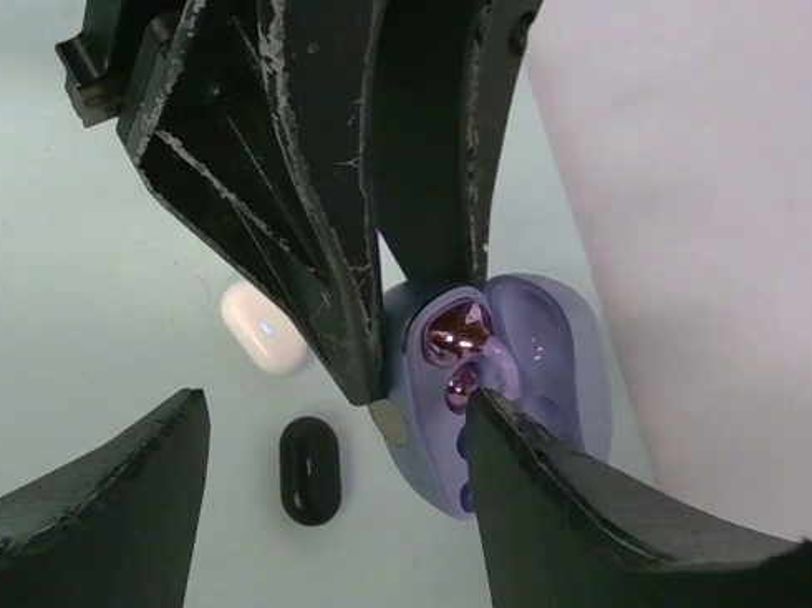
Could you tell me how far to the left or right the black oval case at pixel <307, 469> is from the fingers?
Left by 0.7 inches
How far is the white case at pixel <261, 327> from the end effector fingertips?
12.1 inches
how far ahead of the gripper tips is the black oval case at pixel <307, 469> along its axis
4.9 inches
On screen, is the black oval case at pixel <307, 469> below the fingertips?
Yes
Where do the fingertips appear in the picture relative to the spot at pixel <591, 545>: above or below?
Above
